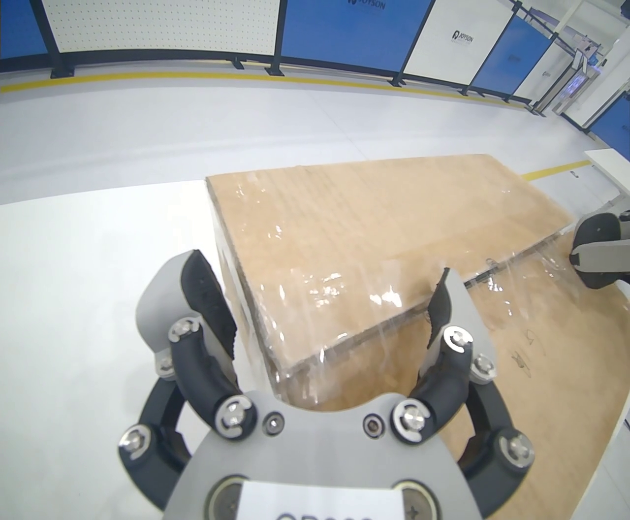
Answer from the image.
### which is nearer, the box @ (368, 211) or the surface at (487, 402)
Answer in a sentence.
Comparing the box @ (368, 211) with the surface at (487, 402), the nearer to the camera is the surface at (487, 402).

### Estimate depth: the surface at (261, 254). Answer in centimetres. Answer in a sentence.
The estimated depth of the surface at (261, 254) from the camera is 10.6 cm.

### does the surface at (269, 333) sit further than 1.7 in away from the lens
yes

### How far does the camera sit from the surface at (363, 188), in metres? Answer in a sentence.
The distance between the lens and the surface at (363, 188) is 0.155 m.

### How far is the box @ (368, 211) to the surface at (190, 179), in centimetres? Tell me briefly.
Straight-line distance, the box @ (368, 211) to the surface at (190, 179): 125.8 cm.

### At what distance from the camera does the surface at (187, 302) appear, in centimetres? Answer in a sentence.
Along the camera's viewing axis, the surface at (187, 302) is 7.4 cm out.

